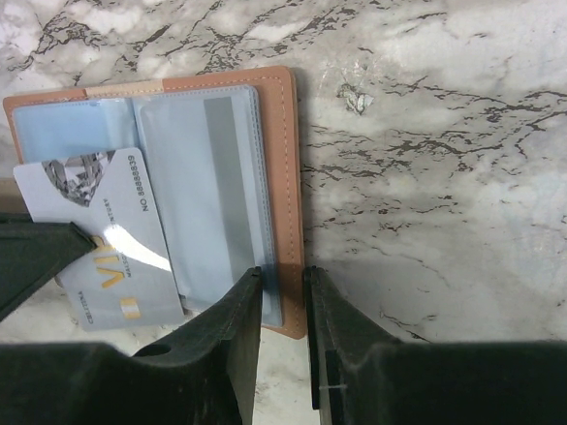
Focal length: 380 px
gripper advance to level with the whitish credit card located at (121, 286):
1.4 cm
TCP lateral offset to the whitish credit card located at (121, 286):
8.1 cm left
